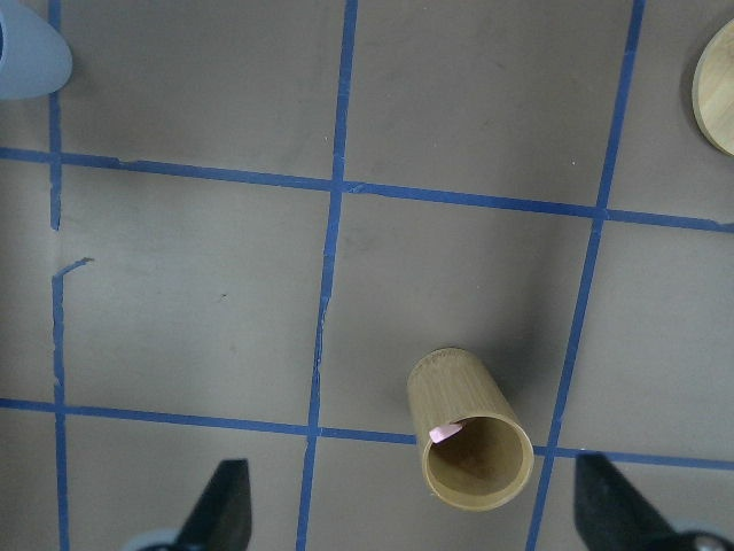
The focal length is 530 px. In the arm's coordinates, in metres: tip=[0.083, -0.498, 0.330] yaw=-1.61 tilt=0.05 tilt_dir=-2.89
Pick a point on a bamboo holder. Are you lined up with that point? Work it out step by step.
Bamboo holder: at (477, 470)
Going straight down, the gripper lands at: (377, 280)
Offset right in the image ≈ 0.077 m
Offset up in the image ≈ -0.146 m
Image right, in the arm's axes = (cos(yaw), sin(yaw)) = (cos(-1.61), sin(-1.61)) = (-0.039, -0.999)
Image up, in the arm's axes = (-sin(yaw), cos(yaw)) = (0.999, -0.039)
Move = offset right × image right + offset up × image up = 0.077 × (-0.039, -0.999) + (-0.146) × (0.999, -0.039) = (-0.149, -0.071) m
Target = tip + move = (0.083, -0.498) + (-0.149, -0.071) = (-0.066, -0.569) m
Distance to move = √((-0.149)² + (-0.071)²) = 0.165 m
Lined up (within 0.02 m)? 0.165 ≥ 0.02, so no
